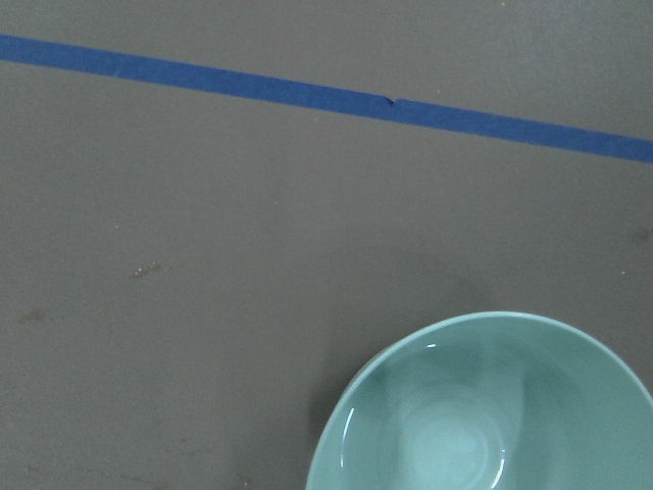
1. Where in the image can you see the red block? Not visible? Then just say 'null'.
null
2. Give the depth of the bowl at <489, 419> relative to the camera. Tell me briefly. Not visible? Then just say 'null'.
18.6 cm, roughly.
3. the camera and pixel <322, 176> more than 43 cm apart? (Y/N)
N
